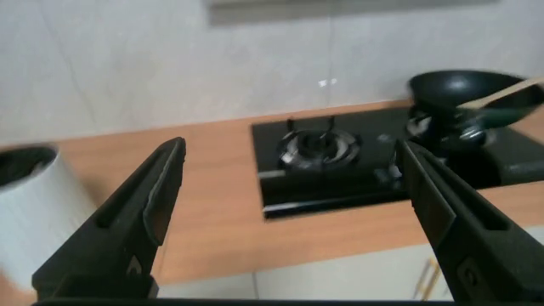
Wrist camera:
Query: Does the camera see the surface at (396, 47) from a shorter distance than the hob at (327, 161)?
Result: Nope
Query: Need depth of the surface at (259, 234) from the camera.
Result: The surface at (259, 234) appears at a camera distance of 52.8cm.
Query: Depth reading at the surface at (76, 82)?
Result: The surface at (76, 82) sits 86.4cm from the camera.
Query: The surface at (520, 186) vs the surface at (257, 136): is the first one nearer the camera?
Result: Yep
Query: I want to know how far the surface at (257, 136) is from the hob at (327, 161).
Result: The real-world distance between the surface at (257, 136) and the hob at (327, 161) is approximately 22.8cm.
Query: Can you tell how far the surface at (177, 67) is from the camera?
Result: The distance from the camera to the surface at (177, 67) is 88.0cm.
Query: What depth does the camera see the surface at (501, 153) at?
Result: The camera depth at the surface at (501, 153) is 65.5cm.
